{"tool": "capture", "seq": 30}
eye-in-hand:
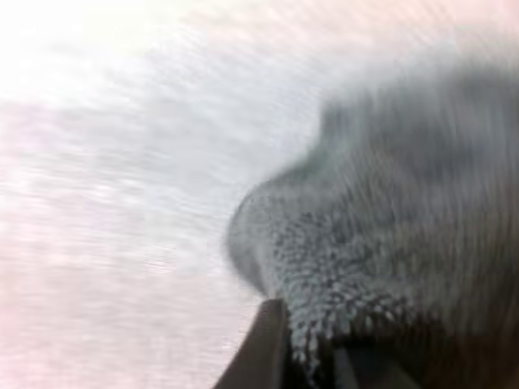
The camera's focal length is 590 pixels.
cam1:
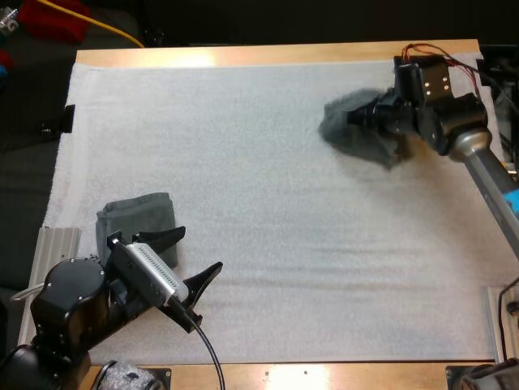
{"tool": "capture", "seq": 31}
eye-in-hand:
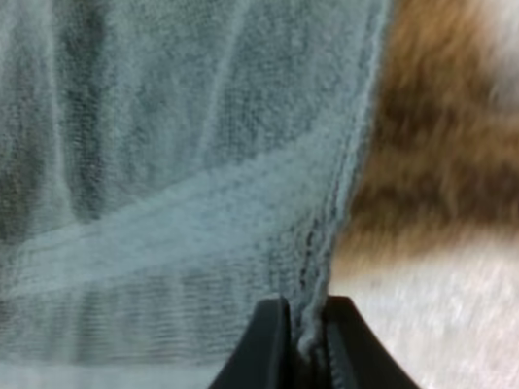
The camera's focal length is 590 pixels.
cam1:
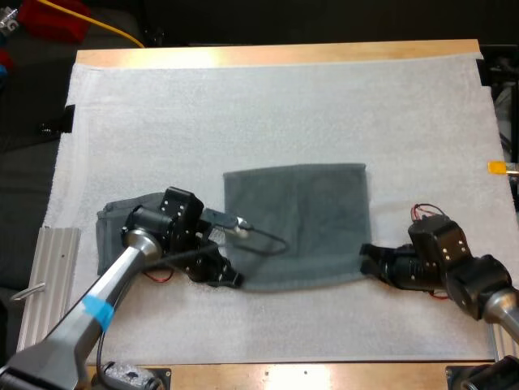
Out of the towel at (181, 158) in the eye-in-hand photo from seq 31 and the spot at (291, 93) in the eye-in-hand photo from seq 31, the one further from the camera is the towel at (181, 158) in the eye-in-hand photo from seq 31.
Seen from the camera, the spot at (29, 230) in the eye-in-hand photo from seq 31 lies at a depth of 21.0 cm.
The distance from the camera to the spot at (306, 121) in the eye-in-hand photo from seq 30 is 34.8 cm.
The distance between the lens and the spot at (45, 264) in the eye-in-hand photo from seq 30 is 37.8 cm.
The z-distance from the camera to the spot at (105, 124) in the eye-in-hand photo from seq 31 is 17.8 cm.
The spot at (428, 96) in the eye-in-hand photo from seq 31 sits 17.1 cm from the camera.
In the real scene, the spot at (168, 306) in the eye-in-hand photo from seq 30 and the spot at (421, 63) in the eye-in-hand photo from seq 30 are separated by 20.2 cm, point to point.
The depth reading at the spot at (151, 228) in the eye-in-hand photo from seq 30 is 36.2 cm.
